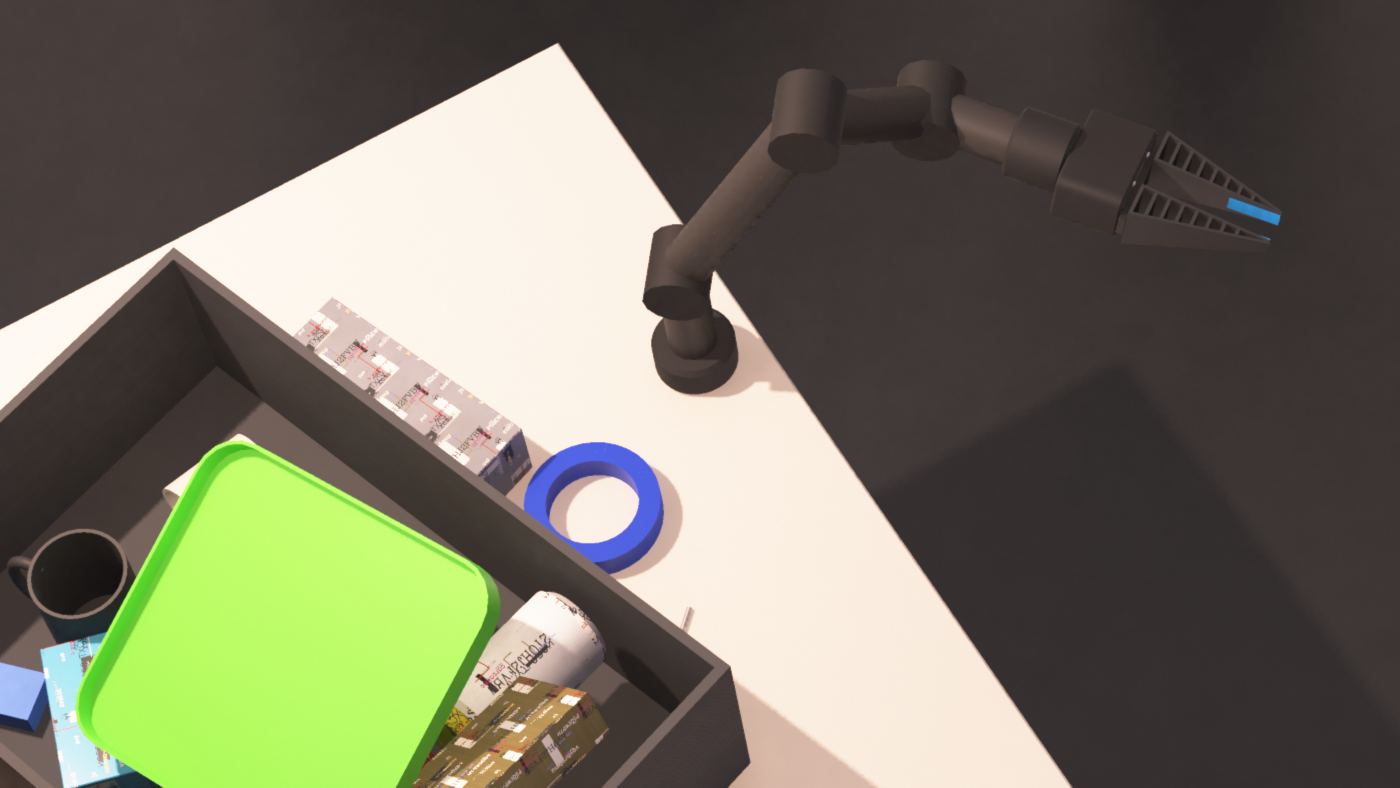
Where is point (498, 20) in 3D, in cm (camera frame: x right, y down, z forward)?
(-23.7, -43.9, 442.0)

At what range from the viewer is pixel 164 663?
2.856 m

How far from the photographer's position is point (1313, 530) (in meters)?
3.972

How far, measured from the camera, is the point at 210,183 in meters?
4.342

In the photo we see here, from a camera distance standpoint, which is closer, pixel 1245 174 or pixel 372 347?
pixel 372 347

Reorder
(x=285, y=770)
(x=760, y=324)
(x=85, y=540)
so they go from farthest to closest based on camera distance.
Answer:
(x=760, y=324)
(x=85, y=540)
(x=285, y=770)

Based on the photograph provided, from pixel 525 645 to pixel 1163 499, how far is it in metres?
1.329

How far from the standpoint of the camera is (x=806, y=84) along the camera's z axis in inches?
109.48

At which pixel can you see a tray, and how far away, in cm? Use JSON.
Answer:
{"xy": [284, 638], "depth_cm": 281.7}

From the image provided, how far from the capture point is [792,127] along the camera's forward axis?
2.763 meters

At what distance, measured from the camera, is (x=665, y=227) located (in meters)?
3.000

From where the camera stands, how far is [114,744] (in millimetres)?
2855

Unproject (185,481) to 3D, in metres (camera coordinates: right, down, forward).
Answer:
(-0.415, 0.071, 3.035)

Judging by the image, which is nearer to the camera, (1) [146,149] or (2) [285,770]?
(2) [285,770]

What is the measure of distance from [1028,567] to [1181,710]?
23.0 centimetres

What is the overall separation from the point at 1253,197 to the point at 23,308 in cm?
185.8

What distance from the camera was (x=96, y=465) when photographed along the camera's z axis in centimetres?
310.3

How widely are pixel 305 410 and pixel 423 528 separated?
0.448 feet
